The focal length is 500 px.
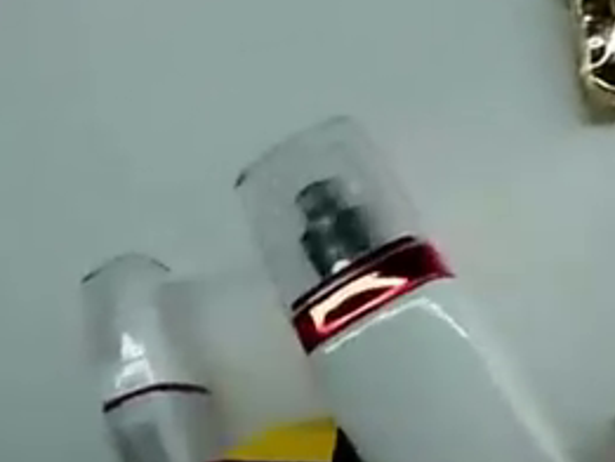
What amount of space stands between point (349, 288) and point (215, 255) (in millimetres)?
70

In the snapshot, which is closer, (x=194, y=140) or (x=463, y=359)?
(x=463, y=359)

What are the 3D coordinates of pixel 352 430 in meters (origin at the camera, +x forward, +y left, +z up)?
(0.101, -0.007, -0.042)

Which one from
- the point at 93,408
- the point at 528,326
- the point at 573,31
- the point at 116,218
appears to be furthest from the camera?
the point at 116,218

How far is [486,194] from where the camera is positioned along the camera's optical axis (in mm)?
139

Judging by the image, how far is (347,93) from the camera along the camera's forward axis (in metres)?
0.168

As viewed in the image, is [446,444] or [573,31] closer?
[446,444]

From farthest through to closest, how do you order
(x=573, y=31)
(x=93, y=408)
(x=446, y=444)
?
(x=93, y=408), (x=573, y=31), (x=446, y=444)

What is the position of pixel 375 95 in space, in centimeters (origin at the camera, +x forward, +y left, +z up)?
(16.4, -2.2, 4.6)

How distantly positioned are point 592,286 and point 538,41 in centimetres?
8.8

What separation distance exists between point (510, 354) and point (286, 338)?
0.065 meters

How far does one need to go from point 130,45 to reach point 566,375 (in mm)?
230

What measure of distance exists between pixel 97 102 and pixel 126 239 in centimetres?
7.7

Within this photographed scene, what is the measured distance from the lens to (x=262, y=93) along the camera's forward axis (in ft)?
0.596

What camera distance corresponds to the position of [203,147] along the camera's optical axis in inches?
7.20

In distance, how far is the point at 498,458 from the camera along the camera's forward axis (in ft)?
0.267

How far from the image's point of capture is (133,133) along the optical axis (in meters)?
0.201

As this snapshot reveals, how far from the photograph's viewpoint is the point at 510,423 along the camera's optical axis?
0.082m

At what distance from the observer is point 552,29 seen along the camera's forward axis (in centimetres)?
14.9

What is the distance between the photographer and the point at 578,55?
139mm

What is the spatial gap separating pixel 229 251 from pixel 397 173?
0.198 ft

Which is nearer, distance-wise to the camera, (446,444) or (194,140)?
(446,444)

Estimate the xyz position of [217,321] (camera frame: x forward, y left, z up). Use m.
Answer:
(0.158, 0.030, -0.029)
